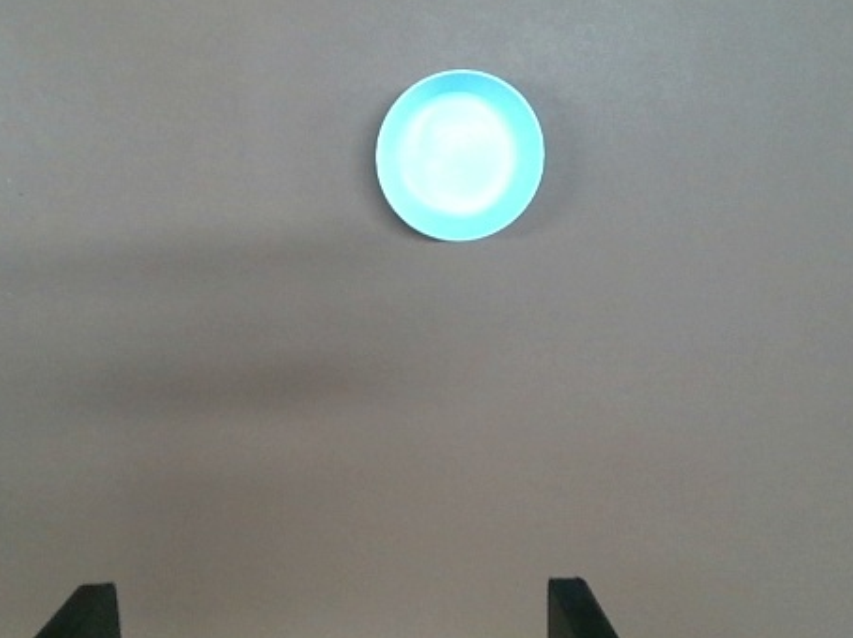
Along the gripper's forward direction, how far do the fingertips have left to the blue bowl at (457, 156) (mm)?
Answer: 410 millimeters
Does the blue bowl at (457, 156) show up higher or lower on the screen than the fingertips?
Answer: higher
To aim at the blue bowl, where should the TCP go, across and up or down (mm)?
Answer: 72 millimeters to the right, 144 millimeters up
